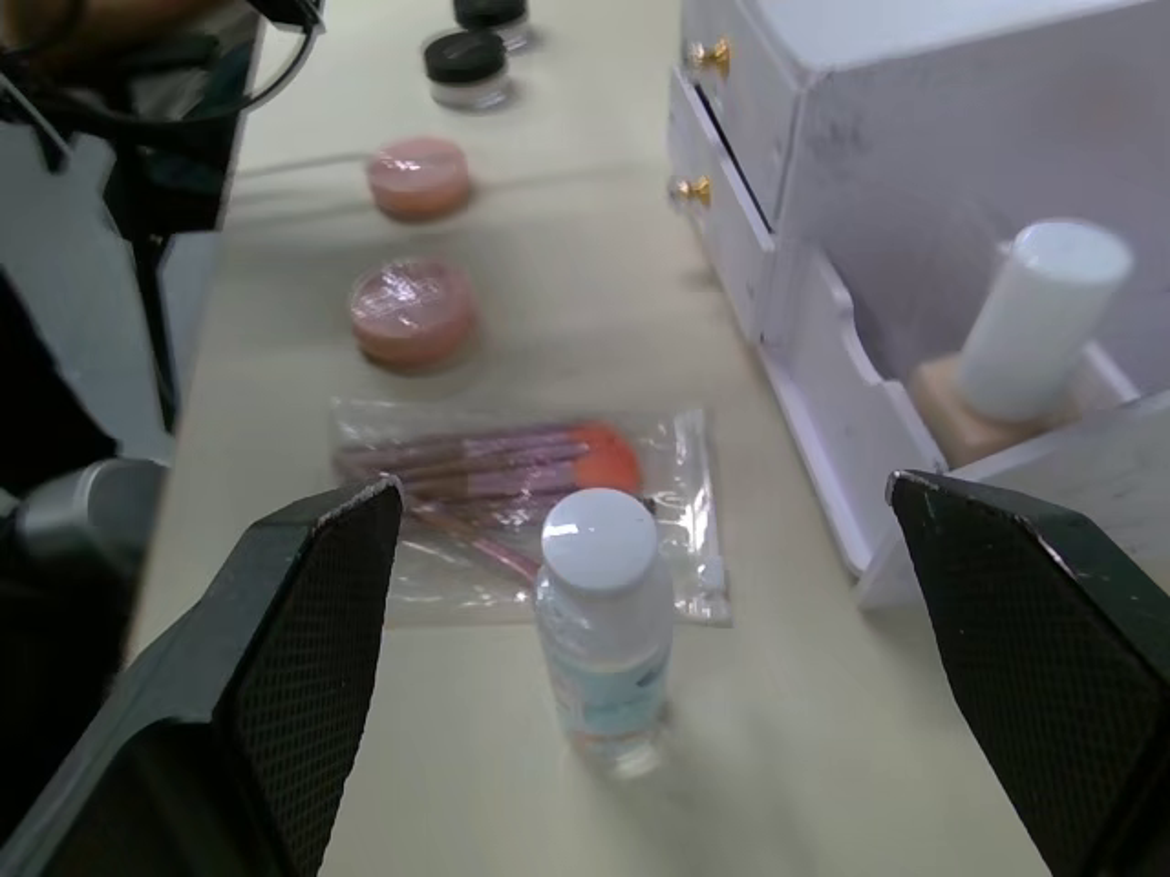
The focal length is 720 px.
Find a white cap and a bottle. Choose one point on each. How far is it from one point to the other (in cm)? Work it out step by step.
White cap: pixel (598, 539), depth ~ 14.2 cm
Bottle: pixel (604, 583), depth ~ 13.7 cm
Offset in the image plane ~ 0.8 cm
Depth offset = 14.2 - 13.7 = 0.5 cm
Straight-line distance = sqrt(offset in the image plane**2 + depth offset**2) = sqrt(0.8**2 + 0.5**2) = 0.9 cm
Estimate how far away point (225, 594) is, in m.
0.07
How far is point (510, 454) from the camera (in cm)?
25.7
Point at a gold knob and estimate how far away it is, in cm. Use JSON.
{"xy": [701, 55], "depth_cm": 28.3}
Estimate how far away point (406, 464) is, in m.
0.26
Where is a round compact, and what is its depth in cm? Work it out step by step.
Pixel: (412, 309)
Opposite edges: (353, 322), (473, 307)
Span in pixels = sqrt((473 - 353)**2 + (322 - 307)**2) = 121 px
Physical span ~ 5.0 cm
Distance = focal length * physical span / span in pixels = 720 * 5.0 / 121 = 29.8 cm
